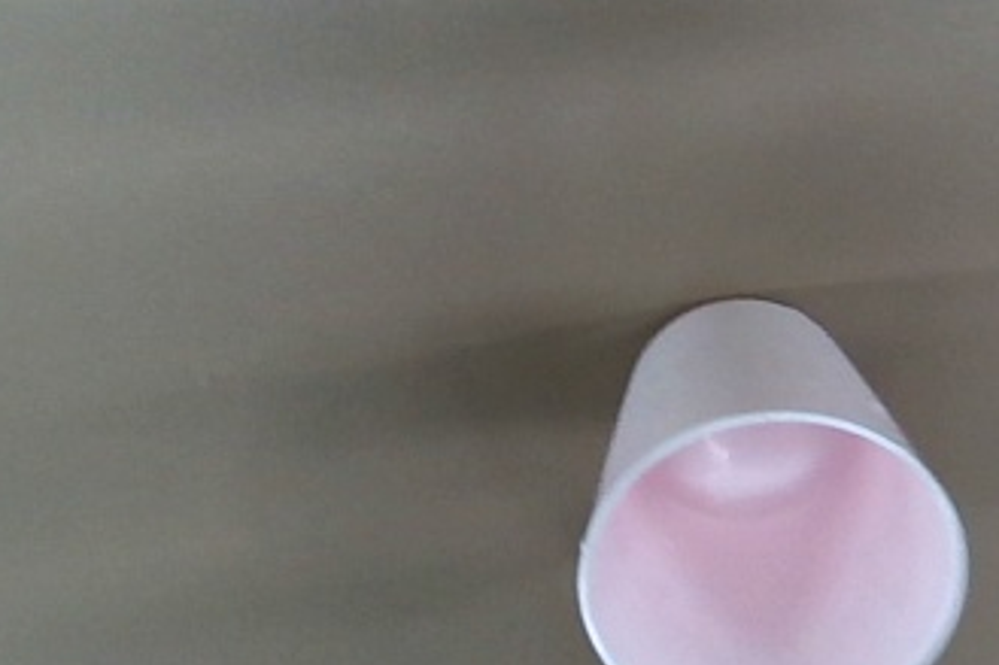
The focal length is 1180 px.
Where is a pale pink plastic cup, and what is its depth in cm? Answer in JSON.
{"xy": [775, 551], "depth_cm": 30.0}
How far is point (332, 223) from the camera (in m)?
0.292
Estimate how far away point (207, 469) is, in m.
0.316
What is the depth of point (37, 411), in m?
0.307
